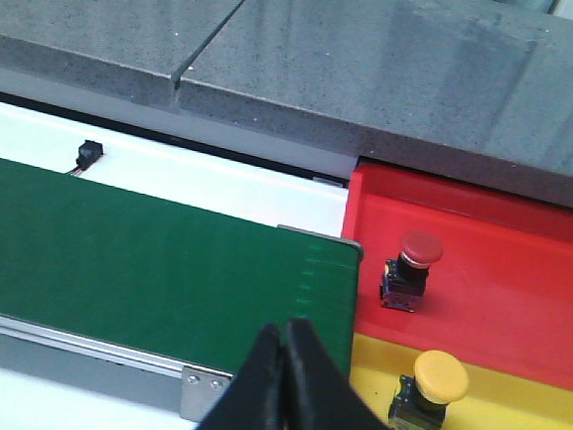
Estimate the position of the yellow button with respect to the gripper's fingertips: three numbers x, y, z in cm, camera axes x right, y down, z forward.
10.7, 7.1, 22.1

